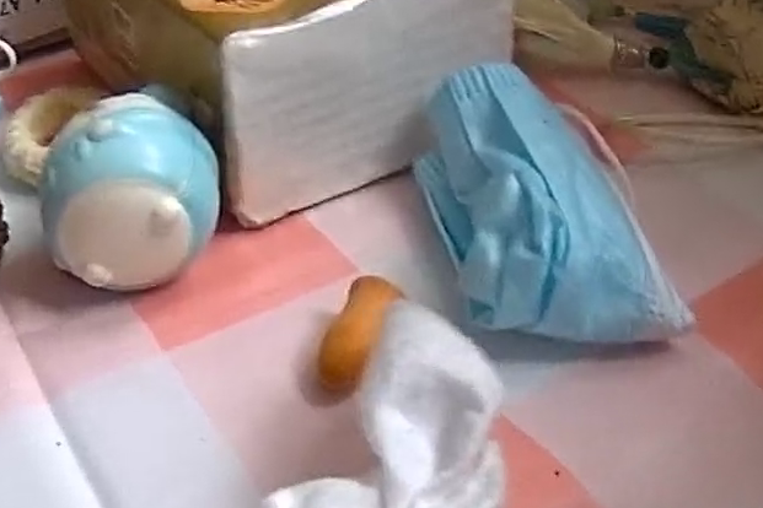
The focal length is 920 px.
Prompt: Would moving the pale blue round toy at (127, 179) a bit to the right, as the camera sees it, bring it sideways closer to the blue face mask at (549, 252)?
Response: yes

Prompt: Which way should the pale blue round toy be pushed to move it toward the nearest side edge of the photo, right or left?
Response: left

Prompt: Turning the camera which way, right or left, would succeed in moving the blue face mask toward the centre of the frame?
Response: right

